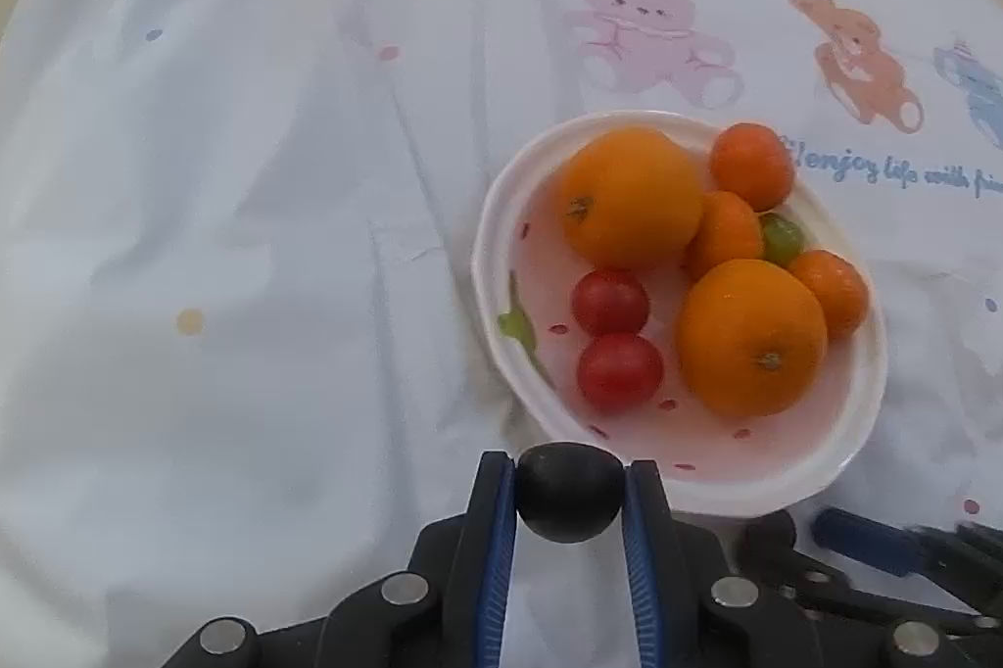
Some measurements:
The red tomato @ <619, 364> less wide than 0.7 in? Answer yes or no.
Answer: No
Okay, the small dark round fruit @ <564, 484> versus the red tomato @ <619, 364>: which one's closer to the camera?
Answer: The small dark round fruit
